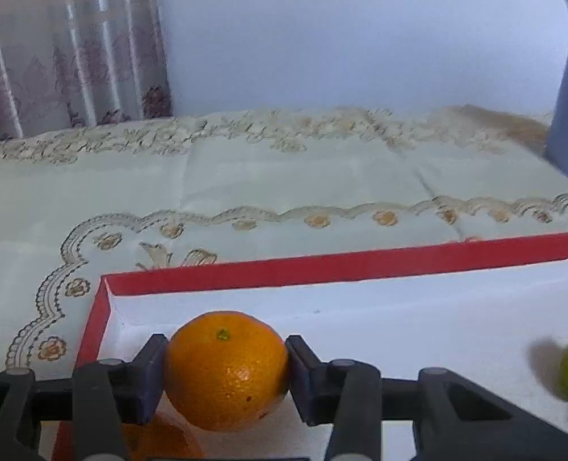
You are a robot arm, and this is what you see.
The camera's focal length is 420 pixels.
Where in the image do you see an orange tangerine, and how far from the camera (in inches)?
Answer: (226, 372), 4.9 inches
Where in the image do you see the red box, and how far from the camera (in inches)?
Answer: (342, 258), 8.5 inches
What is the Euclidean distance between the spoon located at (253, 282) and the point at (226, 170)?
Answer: No spoon in view, so I can't say.
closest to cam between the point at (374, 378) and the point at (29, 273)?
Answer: the point at (374, 378)
